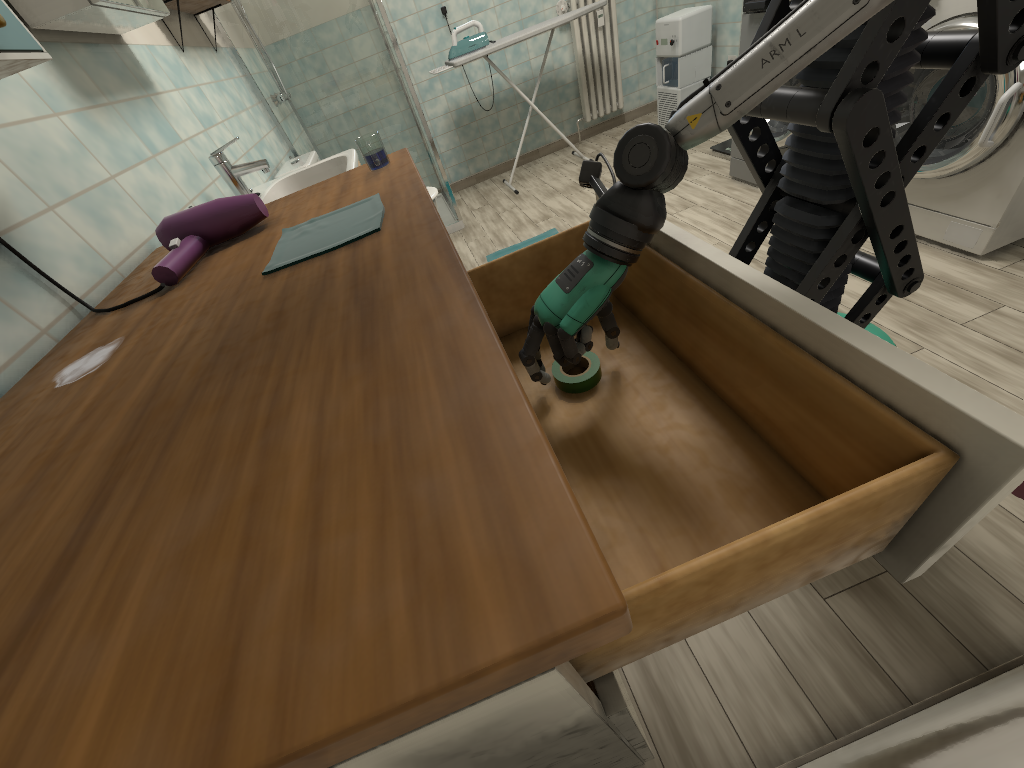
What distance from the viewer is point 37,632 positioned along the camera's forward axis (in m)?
0.235

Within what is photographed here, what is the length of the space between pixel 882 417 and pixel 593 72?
388.5cm

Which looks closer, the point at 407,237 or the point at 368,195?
the point at 407,237

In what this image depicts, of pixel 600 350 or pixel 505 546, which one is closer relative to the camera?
pixel 505 546

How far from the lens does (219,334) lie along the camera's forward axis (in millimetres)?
469

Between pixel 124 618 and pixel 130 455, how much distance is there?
0.564 ft

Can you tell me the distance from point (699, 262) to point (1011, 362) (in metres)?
1.393

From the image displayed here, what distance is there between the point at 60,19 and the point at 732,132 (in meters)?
1.385

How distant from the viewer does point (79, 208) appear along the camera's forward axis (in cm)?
76.4

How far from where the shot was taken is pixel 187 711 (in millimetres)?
180

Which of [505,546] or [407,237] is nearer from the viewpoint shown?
[505,546]

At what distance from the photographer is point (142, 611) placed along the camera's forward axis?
8.85 inches

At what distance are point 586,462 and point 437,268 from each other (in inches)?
10.31

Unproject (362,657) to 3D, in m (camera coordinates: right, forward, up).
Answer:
(-0.065, 0.175, -0.119)

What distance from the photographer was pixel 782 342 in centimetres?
32.0

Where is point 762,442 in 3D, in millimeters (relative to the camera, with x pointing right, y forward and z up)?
(245, 395, -57)

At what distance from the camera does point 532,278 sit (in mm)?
587

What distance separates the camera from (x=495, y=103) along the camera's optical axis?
3223mm

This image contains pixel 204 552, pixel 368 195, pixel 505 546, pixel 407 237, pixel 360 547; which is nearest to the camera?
pixel 505 546

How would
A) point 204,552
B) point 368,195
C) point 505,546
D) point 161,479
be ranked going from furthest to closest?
1. point 368,195
2. point 161,479
3. point 204,552
4. point 505,546

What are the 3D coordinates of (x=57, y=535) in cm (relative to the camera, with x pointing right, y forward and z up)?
(-33.0, 29.3, -11.0)

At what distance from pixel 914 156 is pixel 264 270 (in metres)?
0.992

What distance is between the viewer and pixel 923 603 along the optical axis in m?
0.816
